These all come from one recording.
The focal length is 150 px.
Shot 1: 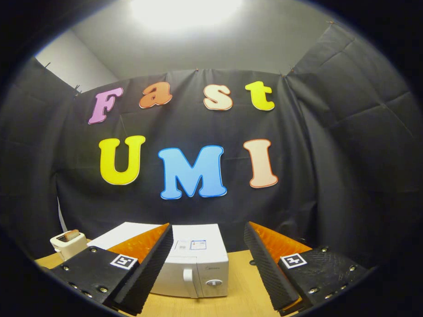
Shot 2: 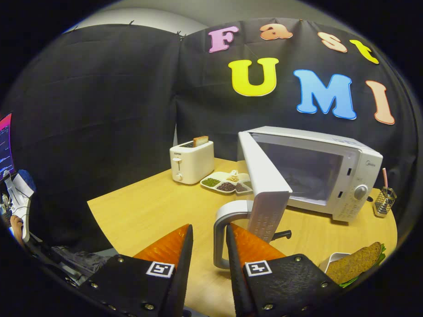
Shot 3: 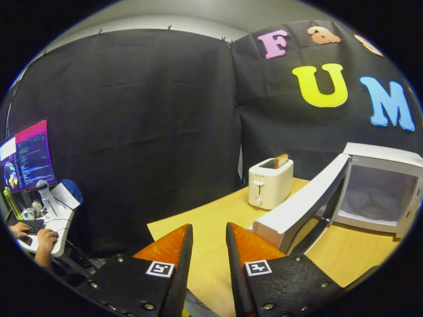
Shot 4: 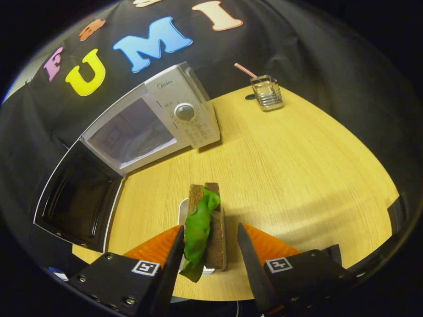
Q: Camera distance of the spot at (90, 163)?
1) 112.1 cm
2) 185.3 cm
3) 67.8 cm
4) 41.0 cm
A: 4
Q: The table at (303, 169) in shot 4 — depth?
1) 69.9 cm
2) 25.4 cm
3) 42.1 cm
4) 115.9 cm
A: 2
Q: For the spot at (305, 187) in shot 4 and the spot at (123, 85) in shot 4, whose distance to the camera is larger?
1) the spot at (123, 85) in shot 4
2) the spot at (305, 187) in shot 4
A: 1
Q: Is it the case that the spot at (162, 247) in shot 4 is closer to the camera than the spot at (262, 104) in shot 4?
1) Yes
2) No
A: 1
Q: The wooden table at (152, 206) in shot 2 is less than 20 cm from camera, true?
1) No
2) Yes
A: 1
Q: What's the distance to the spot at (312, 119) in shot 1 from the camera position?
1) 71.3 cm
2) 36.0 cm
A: 1
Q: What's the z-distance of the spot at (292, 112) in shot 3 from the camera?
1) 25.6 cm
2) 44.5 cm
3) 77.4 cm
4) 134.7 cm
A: 3
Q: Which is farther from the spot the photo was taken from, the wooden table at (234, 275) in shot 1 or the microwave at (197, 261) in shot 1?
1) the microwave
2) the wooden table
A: 2
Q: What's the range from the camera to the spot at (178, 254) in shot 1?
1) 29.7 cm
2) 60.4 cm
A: 1
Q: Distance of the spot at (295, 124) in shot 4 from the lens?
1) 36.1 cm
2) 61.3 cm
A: 1
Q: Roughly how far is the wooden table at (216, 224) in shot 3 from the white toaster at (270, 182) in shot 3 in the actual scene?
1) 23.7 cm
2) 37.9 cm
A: 1
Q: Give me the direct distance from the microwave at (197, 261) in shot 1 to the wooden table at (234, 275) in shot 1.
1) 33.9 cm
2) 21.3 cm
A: 1
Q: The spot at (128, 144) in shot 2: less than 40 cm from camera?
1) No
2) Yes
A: 1
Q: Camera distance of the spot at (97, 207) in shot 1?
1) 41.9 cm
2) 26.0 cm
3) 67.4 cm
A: 3
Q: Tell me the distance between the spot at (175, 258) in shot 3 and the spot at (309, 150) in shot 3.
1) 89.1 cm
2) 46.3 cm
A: 1
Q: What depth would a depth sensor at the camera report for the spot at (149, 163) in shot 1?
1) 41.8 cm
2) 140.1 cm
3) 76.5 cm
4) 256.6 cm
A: 3
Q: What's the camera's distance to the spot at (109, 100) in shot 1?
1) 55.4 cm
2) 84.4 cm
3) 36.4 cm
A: 2
